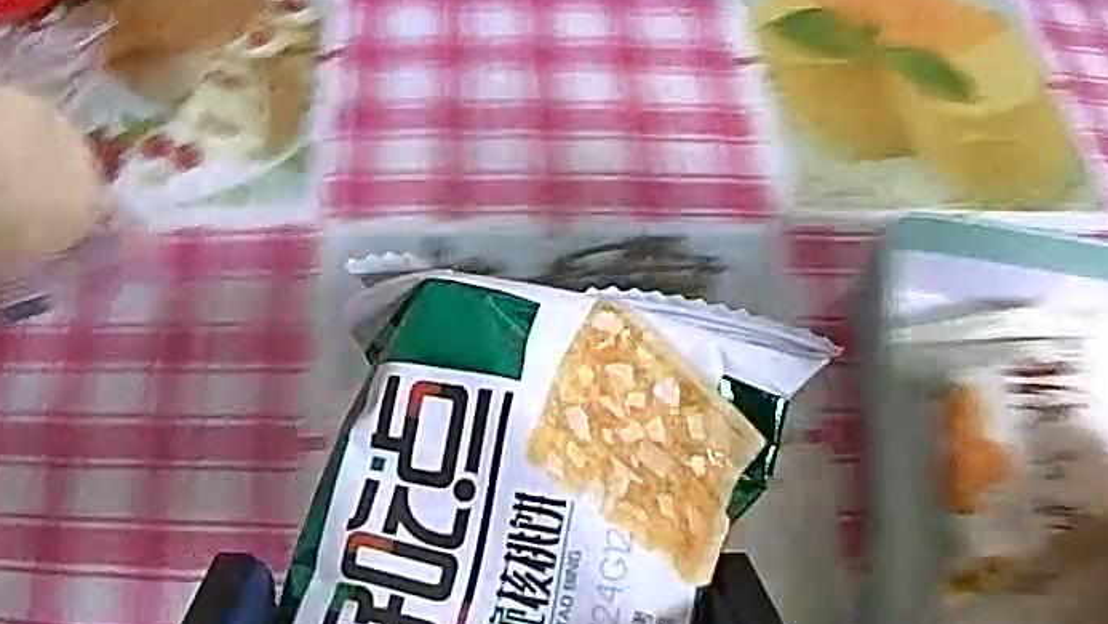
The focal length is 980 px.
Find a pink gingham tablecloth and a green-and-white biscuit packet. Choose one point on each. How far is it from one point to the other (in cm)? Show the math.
Pink gingham tablecloth: at (523, 60), depth ≈ 28.9 cm
Green-and-white biscuit packet: at (533, 532), depth ≈ 11.2 cm
Offset across the image ≈ 10.4 cm
Depth offset = 28.9 - 11.2 = 17.7 cm
Total distance = √(offset across the image² + depth offset²) = √(10.4² + 17.7²) = 20.5 cm
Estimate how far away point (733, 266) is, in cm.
25.4
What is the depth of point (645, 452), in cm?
11.8
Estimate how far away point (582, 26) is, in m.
0.30
